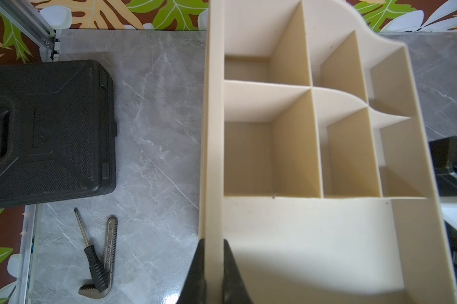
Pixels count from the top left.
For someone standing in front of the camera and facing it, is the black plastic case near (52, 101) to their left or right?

Right.

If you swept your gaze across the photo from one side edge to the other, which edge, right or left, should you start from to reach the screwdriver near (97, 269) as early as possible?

Left.

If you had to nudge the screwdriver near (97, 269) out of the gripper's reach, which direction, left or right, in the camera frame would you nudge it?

Left.

